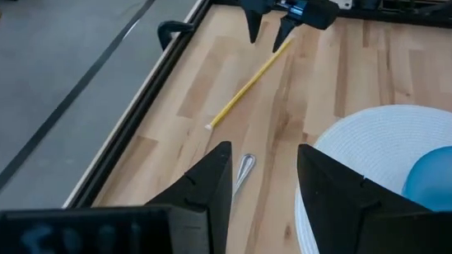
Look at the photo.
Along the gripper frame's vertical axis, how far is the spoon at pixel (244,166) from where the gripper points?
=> Go 16 cm down.
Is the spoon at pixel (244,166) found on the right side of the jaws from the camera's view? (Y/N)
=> N
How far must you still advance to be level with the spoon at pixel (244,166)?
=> Close to 25 cm.
